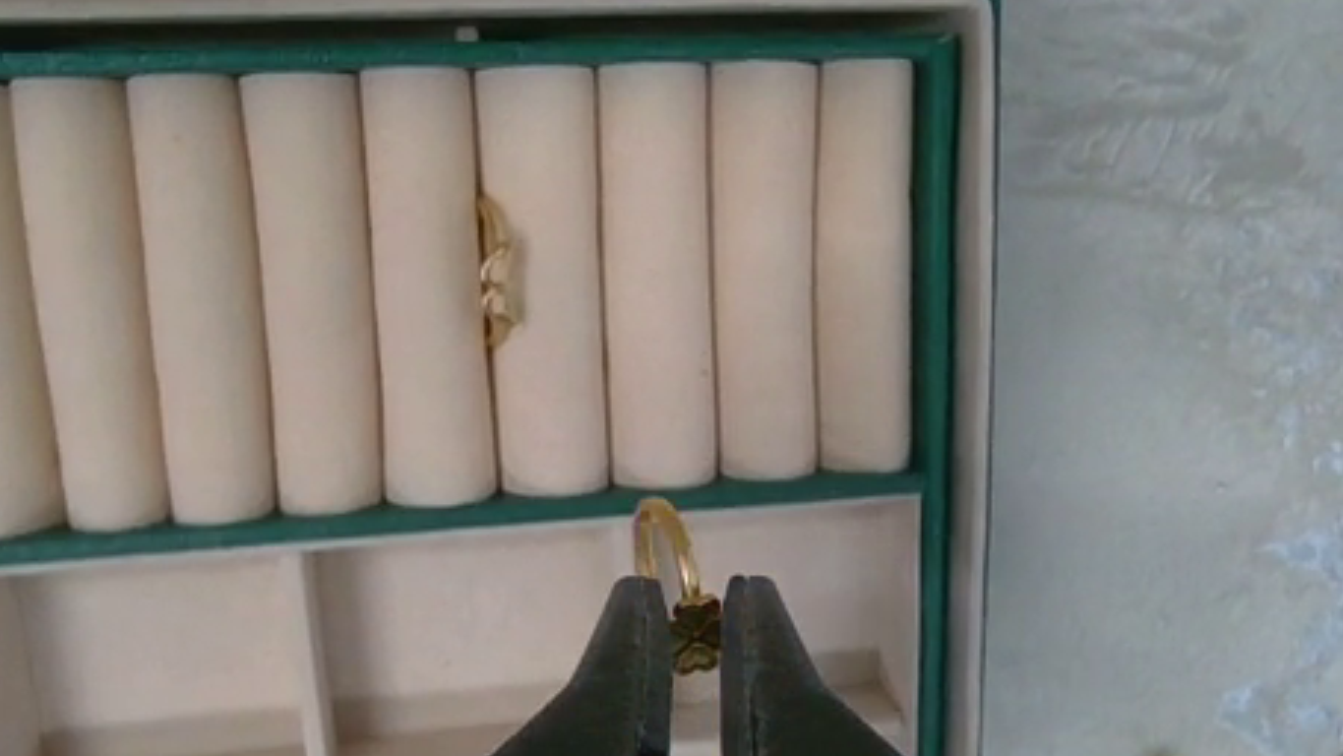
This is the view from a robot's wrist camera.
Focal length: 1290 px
Would pulling the rolls to the left bring it closer to the centre of the photo?

No

If the photo were flipped vertically, which side would the rolls be on, right or left?

Left

